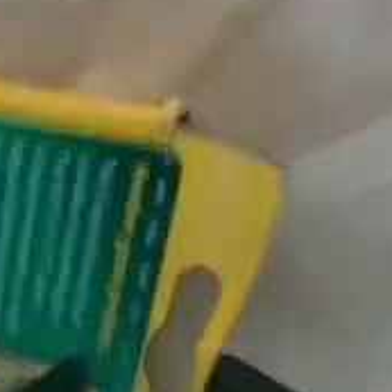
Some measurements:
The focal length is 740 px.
From the camera, how far is pixel (273, 78)?
Answer: 114 millimeters
From the camera, how far is pixel (146, 177)?
Answer: 110 millimeters
From the camera, how far is pixel (304, 357)?
Answer: 125 millimeters
From the camera, how far is pixel (62, 64)?
Answer: 114 millimeters
